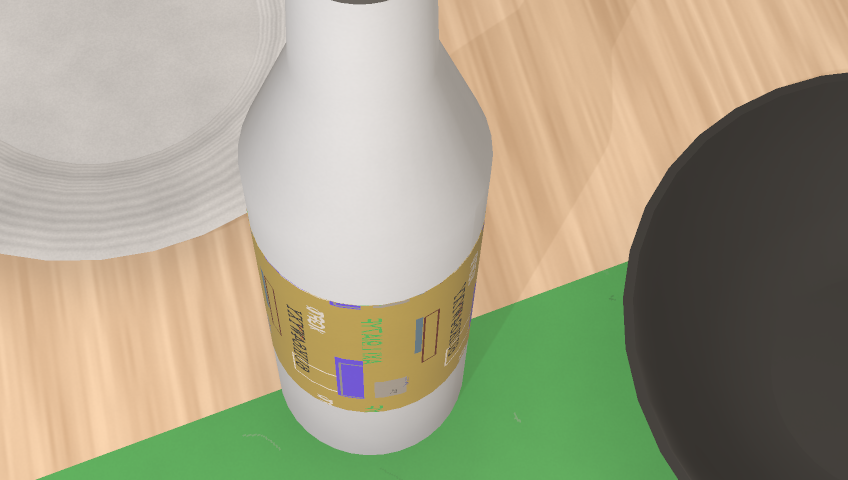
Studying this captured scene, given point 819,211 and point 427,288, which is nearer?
point 427,288

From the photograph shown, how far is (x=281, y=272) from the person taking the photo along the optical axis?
328 mm

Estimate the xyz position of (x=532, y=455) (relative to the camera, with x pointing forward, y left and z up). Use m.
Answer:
(0.430, -0.034, -0.068)

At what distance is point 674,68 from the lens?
0.50 meters

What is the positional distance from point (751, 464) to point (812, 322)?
5.7 cm

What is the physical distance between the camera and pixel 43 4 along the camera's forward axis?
500 mm

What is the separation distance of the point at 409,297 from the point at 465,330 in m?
0.06

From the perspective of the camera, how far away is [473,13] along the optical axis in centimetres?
50.8

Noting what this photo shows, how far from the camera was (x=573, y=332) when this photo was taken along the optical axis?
0.45 m

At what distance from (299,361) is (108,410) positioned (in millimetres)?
90

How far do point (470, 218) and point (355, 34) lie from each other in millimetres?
73

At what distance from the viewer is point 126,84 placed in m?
0.48

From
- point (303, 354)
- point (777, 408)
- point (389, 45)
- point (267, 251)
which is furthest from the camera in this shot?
point (777, 408)

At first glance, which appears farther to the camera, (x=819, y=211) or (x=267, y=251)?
(x=819, y=211)

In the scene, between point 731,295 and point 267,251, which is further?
point 731,295

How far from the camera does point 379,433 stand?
0.41m

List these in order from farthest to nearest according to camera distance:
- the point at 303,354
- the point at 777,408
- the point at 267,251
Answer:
the point at 777,408 → the point at 303,354 → the point at 267,251

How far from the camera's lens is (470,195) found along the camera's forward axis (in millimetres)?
309

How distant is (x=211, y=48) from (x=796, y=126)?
208mm

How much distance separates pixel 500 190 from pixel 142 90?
13.2 cm

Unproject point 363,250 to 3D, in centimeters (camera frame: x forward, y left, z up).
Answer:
(30.3, 1.4, -0.2)

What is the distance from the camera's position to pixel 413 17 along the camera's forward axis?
0.839 feet

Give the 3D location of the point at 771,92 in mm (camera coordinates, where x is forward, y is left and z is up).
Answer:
(439, -112, 48)
